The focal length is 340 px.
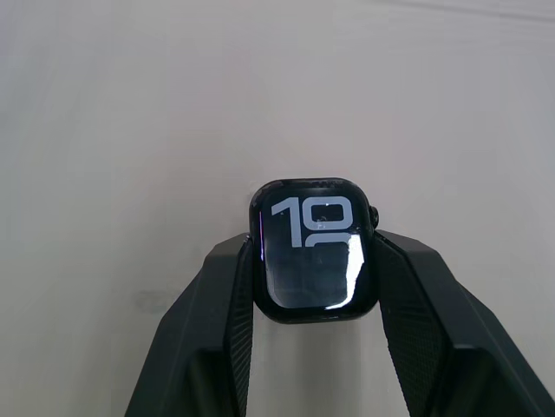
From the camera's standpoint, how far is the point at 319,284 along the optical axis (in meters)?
0.089

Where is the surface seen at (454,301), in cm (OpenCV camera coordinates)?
(3.3, 1.8, 6.3)

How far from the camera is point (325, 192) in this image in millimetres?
98

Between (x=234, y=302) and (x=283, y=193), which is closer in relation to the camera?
(x=234, y=302)

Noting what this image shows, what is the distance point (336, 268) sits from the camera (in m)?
0.090

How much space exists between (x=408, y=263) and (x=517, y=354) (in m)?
0.024

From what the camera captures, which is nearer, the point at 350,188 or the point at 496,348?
the point at 496,348

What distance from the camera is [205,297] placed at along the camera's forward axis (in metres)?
0.066

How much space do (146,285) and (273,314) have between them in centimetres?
5.0

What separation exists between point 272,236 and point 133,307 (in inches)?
2.14

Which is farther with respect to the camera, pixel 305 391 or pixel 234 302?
pixel 305 391

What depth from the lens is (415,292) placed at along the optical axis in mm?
67

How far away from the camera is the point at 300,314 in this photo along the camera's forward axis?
3.50 inches

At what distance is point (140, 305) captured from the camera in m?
0.110

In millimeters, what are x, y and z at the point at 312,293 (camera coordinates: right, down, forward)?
(9, 23, 89)

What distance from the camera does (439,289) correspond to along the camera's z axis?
0.065m

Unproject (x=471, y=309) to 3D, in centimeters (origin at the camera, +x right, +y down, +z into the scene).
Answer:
(3.5, 1.9, 6.2)

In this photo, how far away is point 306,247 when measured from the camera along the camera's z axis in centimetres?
9.2

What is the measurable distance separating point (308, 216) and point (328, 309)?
0.025 metres

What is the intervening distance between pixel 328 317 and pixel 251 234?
0.100ft

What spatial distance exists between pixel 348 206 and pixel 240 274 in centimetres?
3.9
